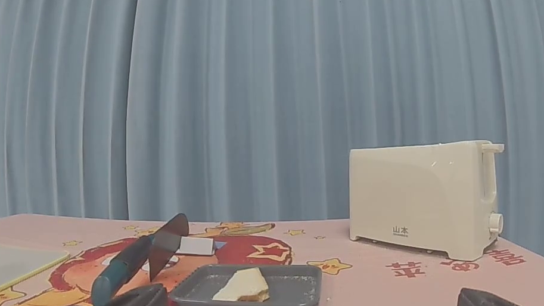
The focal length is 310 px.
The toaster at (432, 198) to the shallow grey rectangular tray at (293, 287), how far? 21.9 centimetres
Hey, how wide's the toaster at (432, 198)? 14.8 centimetres
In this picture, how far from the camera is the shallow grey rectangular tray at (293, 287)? 33.5 centimetres
